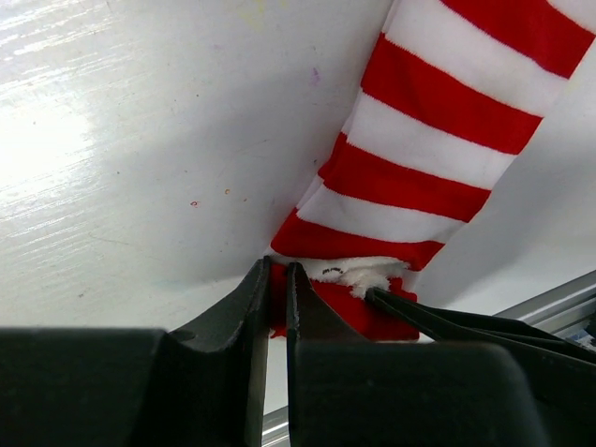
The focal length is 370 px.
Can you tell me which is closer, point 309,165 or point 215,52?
point 215,52

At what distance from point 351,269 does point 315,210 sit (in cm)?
3.7

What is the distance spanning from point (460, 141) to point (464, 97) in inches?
0.66

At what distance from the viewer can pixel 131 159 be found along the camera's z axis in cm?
11.1

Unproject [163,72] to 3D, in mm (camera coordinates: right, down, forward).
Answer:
(-37, -42, 100)

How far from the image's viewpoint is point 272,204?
0.450 feet

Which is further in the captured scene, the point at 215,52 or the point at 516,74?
the point at 516,74

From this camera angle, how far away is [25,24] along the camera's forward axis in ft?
0.28

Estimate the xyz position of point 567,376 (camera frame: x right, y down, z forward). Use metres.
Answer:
(0.082, 0.047, 0.111)

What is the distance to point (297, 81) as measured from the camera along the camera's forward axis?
11.3 centimetres

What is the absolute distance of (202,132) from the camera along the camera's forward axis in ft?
0.37

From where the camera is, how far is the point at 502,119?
141 mm

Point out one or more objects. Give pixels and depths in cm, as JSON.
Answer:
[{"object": "socks", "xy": [438, 139], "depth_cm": 13.8}, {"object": "table", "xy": [139, 139], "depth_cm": 10.9}]

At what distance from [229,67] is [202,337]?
75 millimetres

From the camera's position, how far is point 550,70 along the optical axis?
13.3 centimetres

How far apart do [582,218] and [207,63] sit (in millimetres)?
215

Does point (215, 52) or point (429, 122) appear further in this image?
point (429, 122)

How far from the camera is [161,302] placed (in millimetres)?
148
